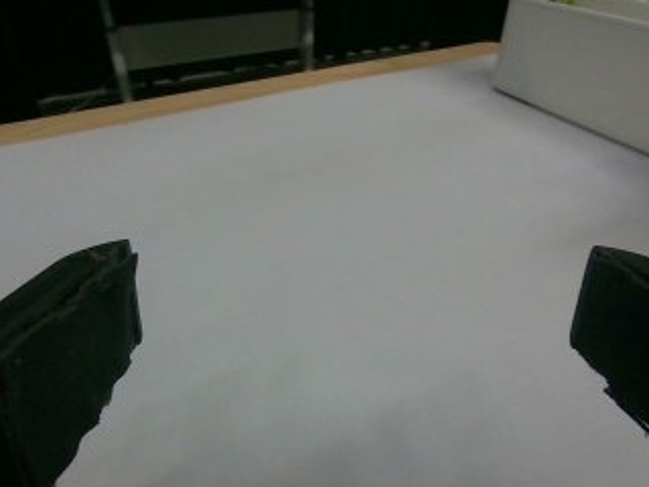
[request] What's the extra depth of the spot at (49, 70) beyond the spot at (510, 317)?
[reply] Around 1612 millimetres.
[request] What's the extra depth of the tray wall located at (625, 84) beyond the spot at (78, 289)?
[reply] Around 302 millimetres.
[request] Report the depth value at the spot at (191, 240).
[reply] Around 268 millimetres.
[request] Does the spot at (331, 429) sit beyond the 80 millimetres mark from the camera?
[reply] Yes.
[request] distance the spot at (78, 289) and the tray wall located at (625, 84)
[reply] Around 443 millimetres.
